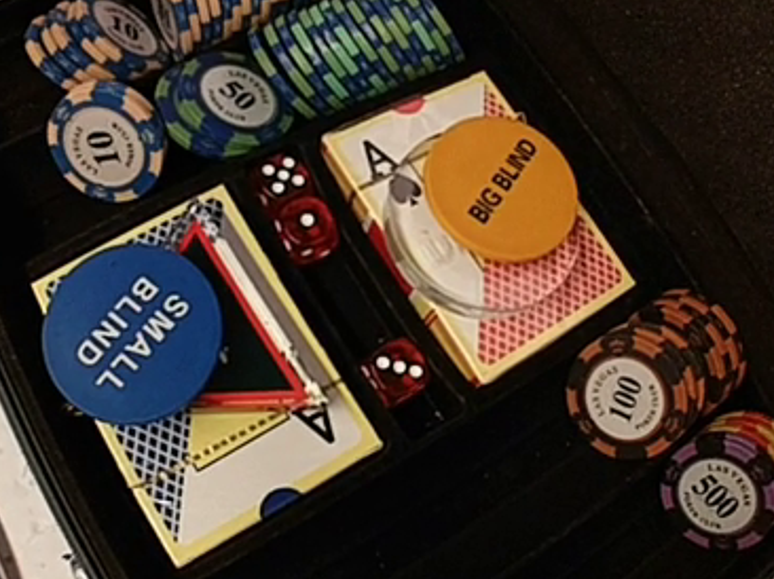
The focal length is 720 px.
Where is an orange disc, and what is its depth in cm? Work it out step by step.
Pixel: (502, 189)
Edges: (440, 135), (564, 244)
Span in the image = sqrt((564 - 440)**2 + (244 - 135)**2) = 165 px
Real span ~ 4.9 cm
Depth = focal length * real span / span in the image = 720 * 4.9 / 165 = 21.4 cm
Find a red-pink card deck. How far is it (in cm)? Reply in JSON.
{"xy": [542, 279], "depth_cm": 21.2}
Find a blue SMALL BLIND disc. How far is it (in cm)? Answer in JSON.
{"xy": [132, 332], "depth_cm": 17.5}
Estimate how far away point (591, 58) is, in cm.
23.1
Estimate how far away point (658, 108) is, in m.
0.226
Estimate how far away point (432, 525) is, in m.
0.207
